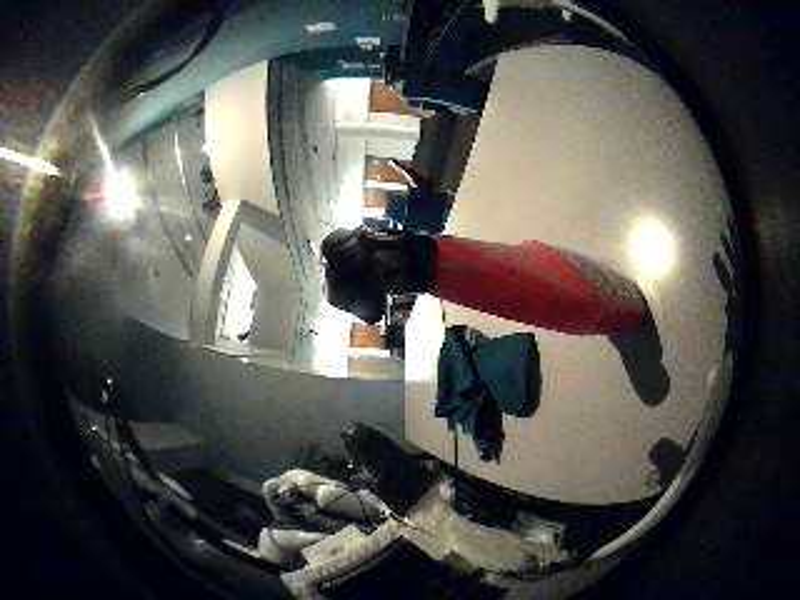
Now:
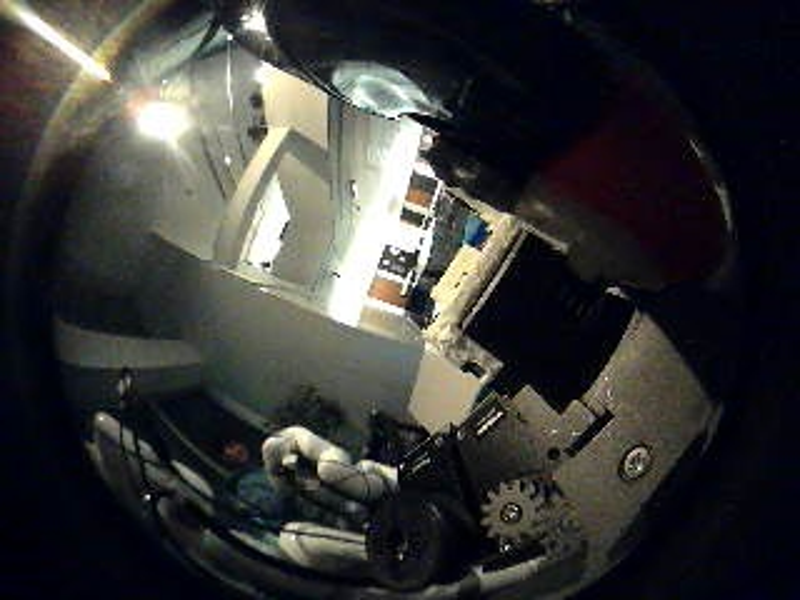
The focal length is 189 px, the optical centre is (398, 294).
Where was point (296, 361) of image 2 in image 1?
[292, 424]
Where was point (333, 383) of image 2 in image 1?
[334, 437]
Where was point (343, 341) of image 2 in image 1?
[334, 393]
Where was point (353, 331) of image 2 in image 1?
[342, 381]
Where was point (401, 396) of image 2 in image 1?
[400, 432]
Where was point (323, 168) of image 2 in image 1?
[279, 233]
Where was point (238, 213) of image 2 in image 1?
[207, 290]
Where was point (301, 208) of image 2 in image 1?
[265, 275]
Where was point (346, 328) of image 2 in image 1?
[334, 381]
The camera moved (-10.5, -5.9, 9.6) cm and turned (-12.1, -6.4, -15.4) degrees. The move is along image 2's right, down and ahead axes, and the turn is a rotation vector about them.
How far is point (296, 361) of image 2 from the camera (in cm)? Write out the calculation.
Match in image 1: (292, 424)
Lens distortion: too large to triangulate
Estimated depth ≈ 214.9 cm
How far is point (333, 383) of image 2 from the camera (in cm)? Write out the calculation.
Match in image 1: (334, 437)
Lens distortion: too large to triangulate
Estimated depth ≈ 215.4 cm
